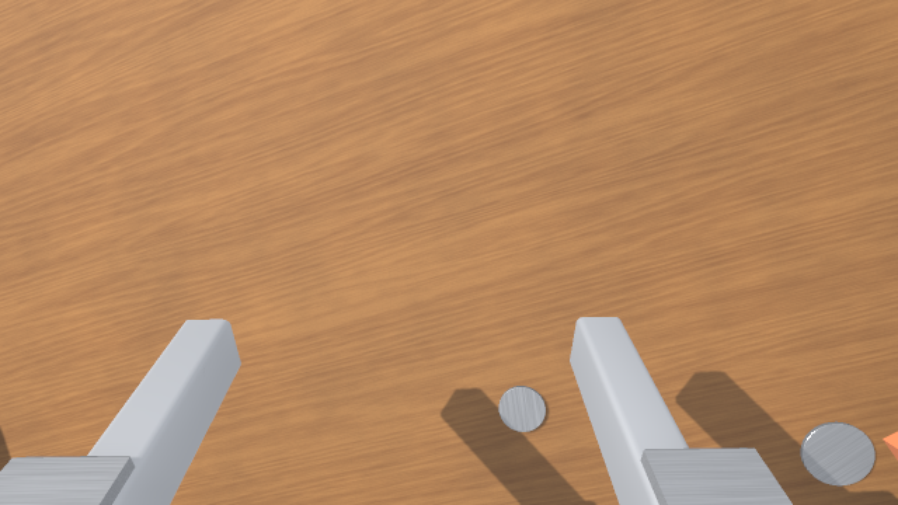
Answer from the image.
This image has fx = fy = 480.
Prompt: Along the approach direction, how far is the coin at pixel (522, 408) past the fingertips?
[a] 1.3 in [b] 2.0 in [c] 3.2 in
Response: a

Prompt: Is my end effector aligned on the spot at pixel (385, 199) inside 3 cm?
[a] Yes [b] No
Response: a

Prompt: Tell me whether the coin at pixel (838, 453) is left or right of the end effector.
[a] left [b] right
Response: b

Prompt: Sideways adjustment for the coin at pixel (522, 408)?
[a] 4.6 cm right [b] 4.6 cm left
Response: a

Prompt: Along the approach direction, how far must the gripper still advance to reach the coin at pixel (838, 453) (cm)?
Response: 0.7 cm

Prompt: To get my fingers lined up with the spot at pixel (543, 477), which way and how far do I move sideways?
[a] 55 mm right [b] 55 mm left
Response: a

